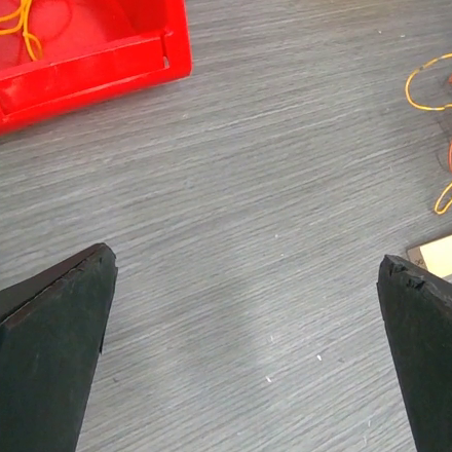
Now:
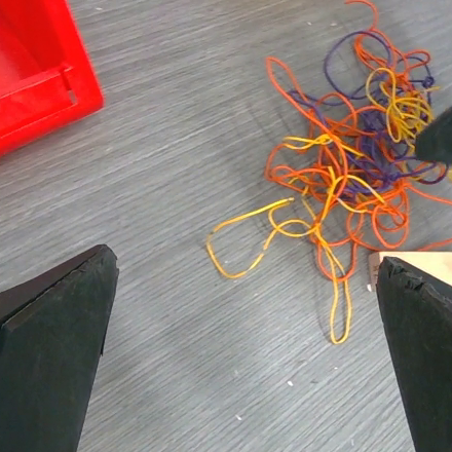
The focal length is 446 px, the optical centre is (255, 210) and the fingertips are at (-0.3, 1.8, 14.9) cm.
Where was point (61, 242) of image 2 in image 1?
[131, 191]
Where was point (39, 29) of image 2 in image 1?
out of view
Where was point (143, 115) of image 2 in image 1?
[219, 90]
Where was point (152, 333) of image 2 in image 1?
[201, 287]
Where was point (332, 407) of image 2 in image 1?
[355, 387]
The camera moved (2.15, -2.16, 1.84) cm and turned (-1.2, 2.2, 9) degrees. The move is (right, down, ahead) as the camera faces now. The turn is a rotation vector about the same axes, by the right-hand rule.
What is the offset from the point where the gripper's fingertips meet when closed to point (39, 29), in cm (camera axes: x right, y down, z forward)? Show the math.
Match in image 1: out of view, so can't triangulate
Depth ≈ 22.4 cm
Right of the camera ≈ -11.0 cm
Down from the camera ≈ -9.2 cm
From the fingertips = (right, down, depth) - fingertips = (-11.0, -9.2, 22.4) - (-0.3, 1.8, 14.9) = (-10.7, -11.0, 7.5) cm
Between the fingers? no
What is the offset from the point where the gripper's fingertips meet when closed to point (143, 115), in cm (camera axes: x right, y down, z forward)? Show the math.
Match in image 1: (219, 90)
Lens distortion: small
Without the rotation = (219, 90) rotated by (1.2, -2.2, -9) degrees = (182, 88)
Parallax in x = 182 - 143 = 39 px
Pixels from centre = 182 - 255 = -73 px
Depth = (focal length × move right - pixels from centre × move ahead) / parallax = (446 × 2.15 - (-73) × 1.84) / 39 = (958.9 - (-134.32)) / 39 = 1093.22 / 39 = 28.0 cm
Right of the camera = (x - centre x) × depth / focal length = (143 - 255) × 28.0 / 446 = -7.0 cm
Down from the camera = (y - centre y) × depth / focal length = (115 - 210) × 28.0 / 446 = -6.0 cm
From the fingertips = (right, down, depth) - fingertips = (-7.0, -6.0, 28.0) - (-0.3, 1.8, 14.9) = (-6.7, -7.8, 13.1) cm
Between the fingers? no
